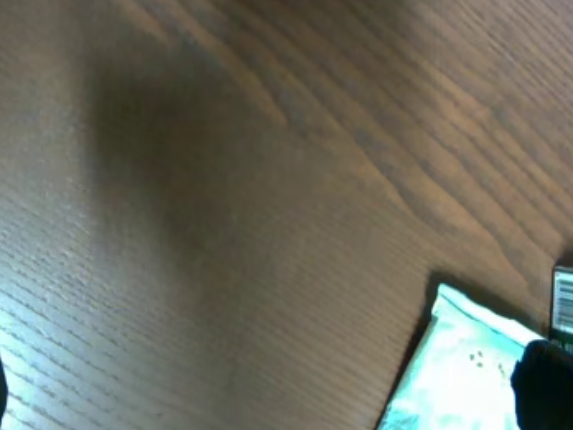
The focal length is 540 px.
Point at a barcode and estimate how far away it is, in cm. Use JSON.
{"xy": [567, 322], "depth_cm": 27.8}
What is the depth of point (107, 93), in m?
0.23
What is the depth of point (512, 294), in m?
0.28
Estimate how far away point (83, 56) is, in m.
0.22
